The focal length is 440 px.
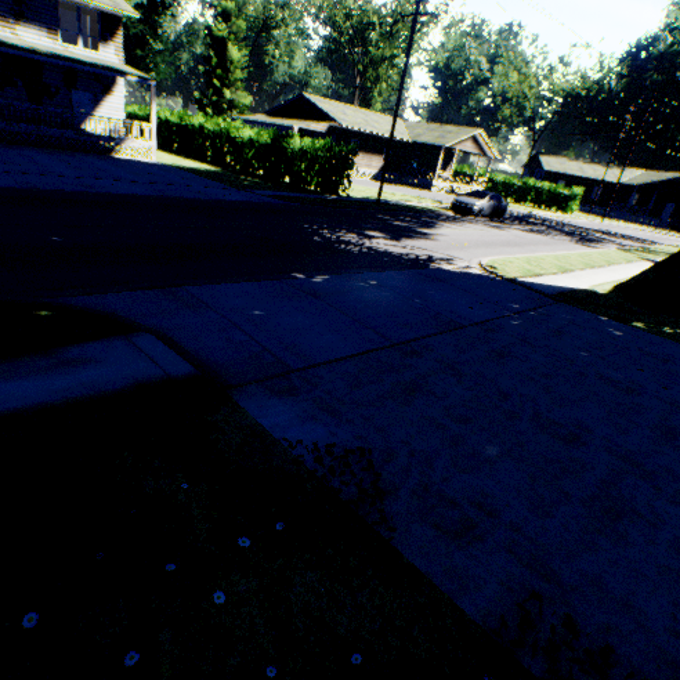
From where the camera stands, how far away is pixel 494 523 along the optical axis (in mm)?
3888

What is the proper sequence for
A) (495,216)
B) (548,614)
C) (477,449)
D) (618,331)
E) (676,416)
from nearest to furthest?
1. (548,614)
2. (477,449)
3. (676,416)
4. (618,331)
5. (495,216)

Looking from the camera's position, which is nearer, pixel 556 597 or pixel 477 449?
pixel 556 597

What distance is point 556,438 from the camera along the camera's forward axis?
5.39 meters

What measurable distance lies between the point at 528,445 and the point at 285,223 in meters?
12.3

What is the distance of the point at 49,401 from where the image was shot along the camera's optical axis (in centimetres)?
414

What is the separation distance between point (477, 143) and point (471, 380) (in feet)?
162

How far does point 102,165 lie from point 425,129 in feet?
125

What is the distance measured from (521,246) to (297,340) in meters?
17.0

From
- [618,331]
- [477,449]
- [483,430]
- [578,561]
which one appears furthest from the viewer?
[618,331]

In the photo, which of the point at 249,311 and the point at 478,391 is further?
the point at 249,311

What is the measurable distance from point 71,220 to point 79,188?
4.91 m

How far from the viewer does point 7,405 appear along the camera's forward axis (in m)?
3.98

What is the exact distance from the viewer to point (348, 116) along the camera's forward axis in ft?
143

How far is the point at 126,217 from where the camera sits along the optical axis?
12.1 m

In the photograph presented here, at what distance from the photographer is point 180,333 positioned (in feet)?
19.8

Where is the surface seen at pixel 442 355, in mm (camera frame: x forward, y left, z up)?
(7127, -1645, -263)

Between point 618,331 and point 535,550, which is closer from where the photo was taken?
point 535,550

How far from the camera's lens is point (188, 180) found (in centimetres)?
2181

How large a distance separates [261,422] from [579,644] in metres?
3.17

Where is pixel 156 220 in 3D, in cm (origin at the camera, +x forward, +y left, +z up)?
(1241, 518, 336)

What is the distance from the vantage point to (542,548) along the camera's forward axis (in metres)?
3.72

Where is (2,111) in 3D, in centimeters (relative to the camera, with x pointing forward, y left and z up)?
(2570, 1985, 1340)
